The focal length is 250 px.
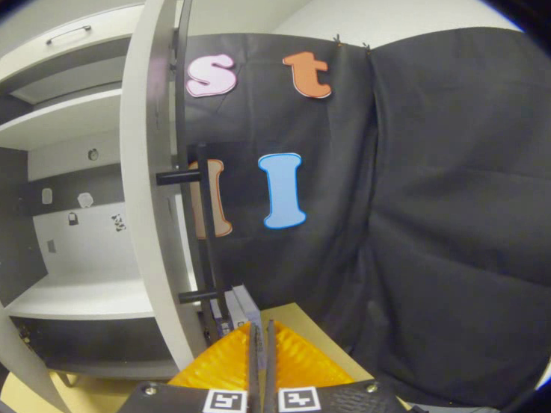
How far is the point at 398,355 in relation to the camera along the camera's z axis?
34.76 inches

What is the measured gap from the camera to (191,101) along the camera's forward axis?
0.78 m

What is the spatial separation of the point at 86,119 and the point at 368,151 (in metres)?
1.01

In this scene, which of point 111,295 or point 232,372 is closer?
point 232,372

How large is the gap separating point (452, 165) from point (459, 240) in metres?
0.30

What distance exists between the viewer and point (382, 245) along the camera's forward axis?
3.216 ft

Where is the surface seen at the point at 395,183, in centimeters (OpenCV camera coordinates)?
(50.1, -11.7, 90.7)

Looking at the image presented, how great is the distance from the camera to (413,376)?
2.465 ft

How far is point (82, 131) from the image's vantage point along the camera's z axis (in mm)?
442

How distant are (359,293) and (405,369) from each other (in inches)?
22.22

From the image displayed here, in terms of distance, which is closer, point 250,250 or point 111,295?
point 111,295

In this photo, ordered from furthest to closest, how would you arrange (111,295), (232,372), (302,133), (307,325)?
(302,133)
(307,325)
(111,295)
(232,372)

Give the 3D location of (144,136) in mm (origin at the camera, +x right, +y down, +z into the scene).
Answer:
(-72, -46, 115)

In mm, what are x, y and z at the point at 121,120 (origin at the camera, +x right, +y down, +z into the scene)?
(-85, -58, 107)

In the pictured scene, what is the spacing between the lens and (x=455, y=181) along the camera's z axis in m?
0.68

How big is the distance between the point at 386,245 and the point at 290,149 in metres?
0.61

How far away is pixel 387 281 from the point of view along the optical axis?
0.96 m

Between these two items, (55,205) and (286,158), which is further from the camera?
(286,158)

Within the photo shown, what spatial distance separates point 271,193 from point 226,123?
34.2cm

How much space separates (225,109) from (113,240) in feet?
2.10

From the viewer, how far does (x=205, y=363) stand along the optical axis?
0.08m

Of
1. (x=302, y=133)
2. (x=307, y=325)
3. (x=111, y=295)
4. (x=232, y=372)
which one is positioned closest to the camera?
(x=232, y=372)

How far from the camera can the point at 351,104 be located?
92.2 centimetres
